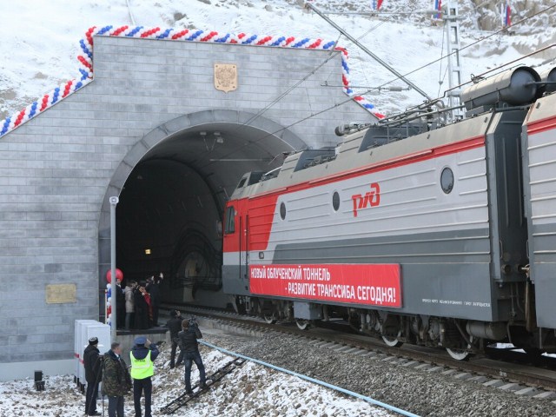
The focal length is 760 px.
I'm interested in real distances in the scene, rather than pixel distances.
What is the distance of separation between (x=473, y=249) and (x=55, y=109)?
1445cm

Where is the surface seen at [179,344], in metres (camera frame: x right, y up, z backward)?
(-2.10, -2.89, -16.16)

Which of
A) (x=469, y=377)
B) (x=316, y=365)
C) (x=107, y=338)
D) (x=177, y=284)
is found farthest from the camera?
(x=177, y=284)

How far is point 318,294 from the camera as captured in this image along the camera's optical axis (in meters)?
16.7

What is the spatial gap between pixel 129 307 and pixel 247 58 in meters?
8.36

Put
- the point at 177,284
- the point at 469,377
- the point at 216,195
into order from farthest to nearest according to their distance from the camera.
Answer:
the point at 177,284 → the point at 216,195 → the point at 469,377

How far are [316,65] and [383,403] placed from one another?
15.6 m

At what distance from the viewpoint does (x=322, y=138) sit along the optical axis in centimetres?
2408

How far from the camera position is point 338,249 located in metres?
15.7

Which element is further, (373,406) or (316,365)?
(316,365)

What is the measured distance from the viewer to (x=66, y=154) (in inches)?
855

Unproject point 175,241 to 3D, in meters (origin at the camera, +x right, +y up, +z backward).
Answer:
(-5.13, -1.67, -37.88)

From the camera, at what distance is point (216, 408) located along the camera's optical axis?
45.4 feet

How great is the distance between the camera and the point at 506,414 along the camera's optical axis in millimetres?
8914

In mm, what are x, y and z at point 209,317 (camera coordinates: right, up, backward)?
(-2355, -3766, -26234)

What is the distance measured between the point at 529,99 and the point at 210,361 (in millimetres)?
9102

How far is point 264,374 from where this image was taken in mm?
13867

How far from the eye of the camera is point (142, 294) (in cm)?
2180

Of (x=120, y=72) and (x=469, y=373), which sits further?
(x=120, y=72)

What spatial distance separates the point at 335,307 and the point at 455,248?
19.8 ft

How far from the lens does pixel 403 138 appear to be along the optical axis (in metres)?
14.3

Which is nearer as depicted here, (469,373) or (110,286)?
(469,373)

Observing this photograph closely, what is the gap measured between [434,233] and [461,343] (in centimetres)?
205
